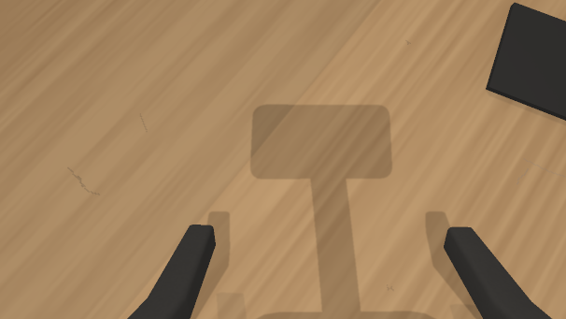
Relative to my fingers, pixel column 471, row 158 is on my right.
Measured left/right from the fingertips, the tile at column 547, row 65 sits 105 mm to the right.
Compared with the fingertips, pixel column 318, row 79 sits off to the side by 3 mm to the left.
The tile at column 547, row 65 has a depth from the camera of 153 mm.
